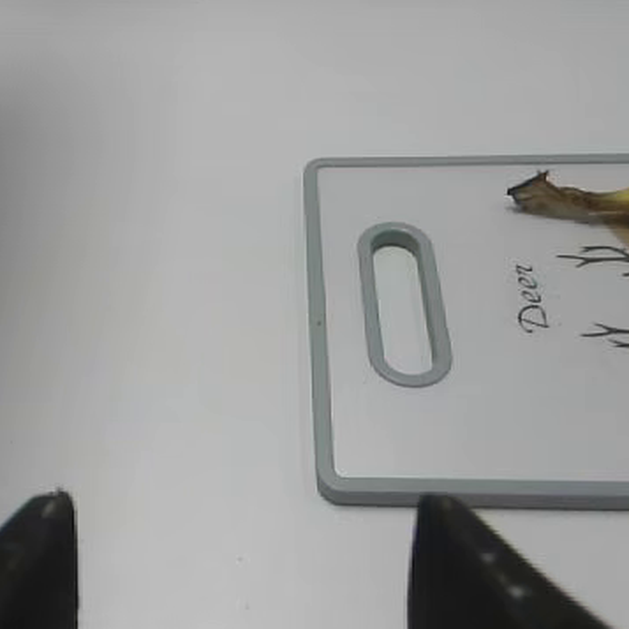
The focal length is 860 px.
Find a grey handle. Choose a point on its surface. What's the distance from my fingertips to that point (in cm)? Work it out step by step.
Where the fingertips would meet: pixel (243, 561), depth ≈ 12.0 cm
Grey handle: pixel (404, 236), depth ≈ 47.5 cm
Forward = object depth − fingertip depth = 47.5 − 12.0 = 35.5 cm
Right of the fingertips ≈ 9.5 cm
Down from the fingertips ≈ -8.2 cm
Total distance = √(forward² + right² + down²) = √(35.5² + 9.5² + (-8.2)²) = 37.7 cm
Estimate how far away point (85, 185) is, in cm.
51.9
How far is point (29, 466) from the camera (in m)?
0.39
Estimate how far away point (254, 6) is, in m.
0.64
